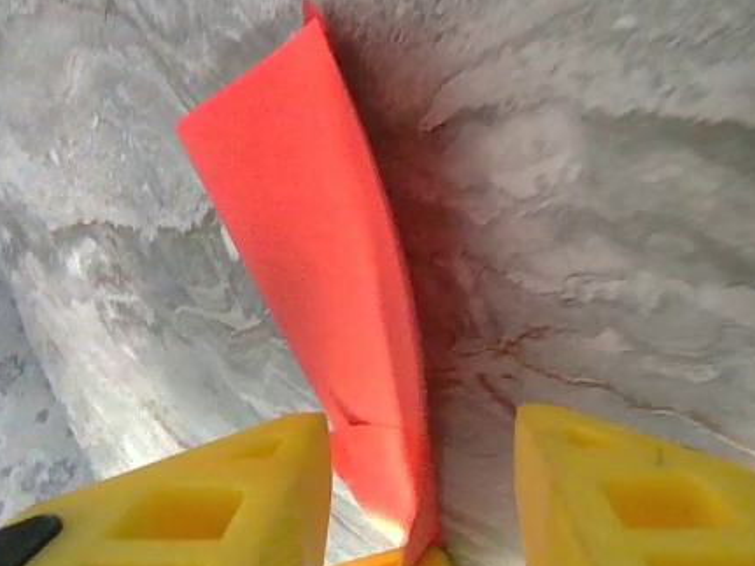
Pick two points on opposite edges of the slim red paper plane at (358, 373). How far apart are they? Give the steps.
Physical size: about 14.1 cm
Edges: (248, 72), (423, 549)
Size in the image = sqrt((423 - 248)^2 + (549 - 72)^2) = 508 px
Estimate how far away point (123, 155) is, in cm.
27.7
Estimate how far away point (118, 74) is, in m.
0.251
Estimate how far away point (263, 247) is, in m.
0.199
